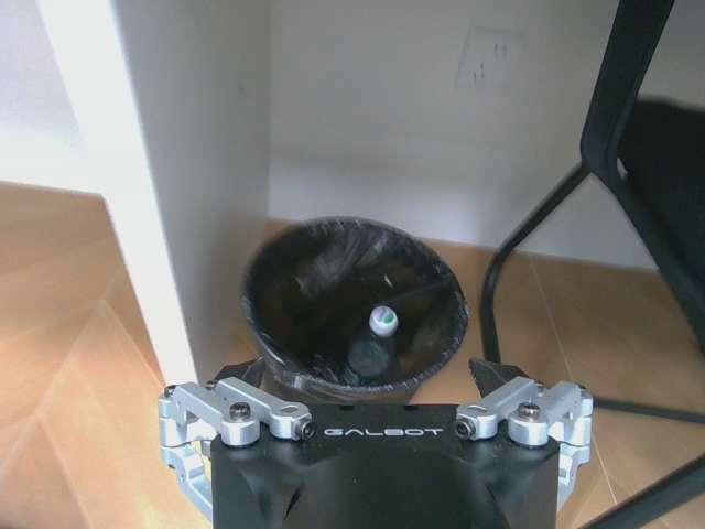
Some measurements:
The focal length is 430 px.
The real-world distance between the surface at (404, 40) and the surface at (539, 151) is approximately 32.4 centimetres.
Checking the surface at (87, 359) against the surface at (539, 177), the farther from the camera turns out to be the surface at (539, 177).
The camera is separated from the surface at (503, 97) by 71.6 centimetres.
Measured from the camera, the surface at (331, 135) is 79.3 centimetres away.
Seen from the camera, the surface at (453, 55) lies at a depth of 67.5 centimetres.
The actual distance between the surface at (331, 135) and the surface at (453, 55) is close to 24.6 centimetres.
